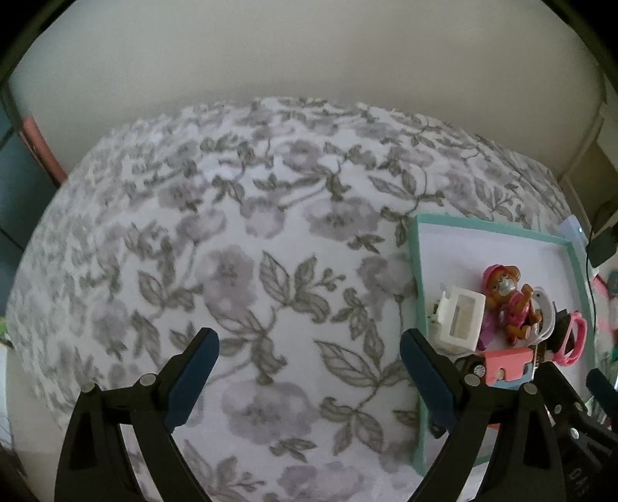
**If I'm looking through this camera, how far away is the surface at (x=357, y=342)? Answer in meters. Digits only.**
0.187

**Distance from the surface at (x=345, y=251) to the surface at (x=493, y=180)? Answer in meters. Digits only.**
0.282

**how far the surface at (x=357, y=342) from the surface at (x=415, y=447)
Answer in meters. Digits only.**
0.111

